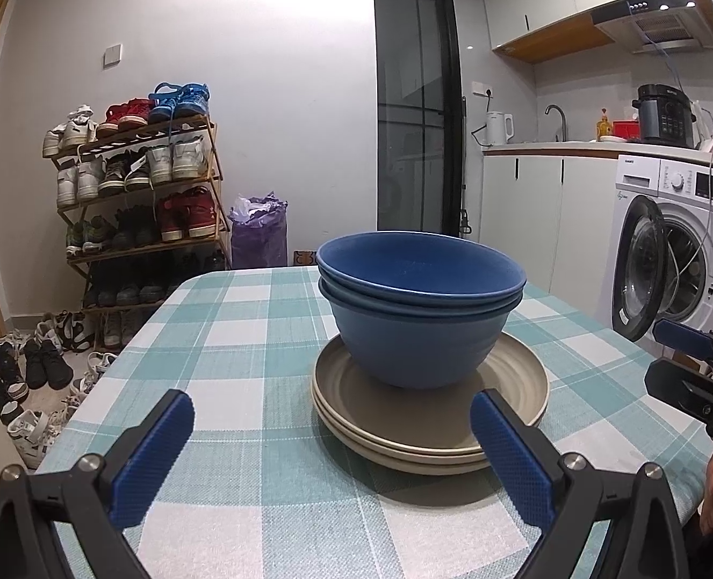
Operator: I need to know which of point column 420, row 570 and point column 123, row 364 is farther from the camera.
Robot: Point column 123, row 364.
Operator: camera to point column 383, row 203 distance pls
Report lengths in millimetres.
Robot: Approx. 2085 mm.
Operator: Is point column 218, row 336 or is point column 445, row 207 the farther one from the camera?
Robot: Point column 445, row 207.
Operator: Find the depth of point column 401, row 480. Report lengths in millimetres.
Robot: Approx. 194 mm.
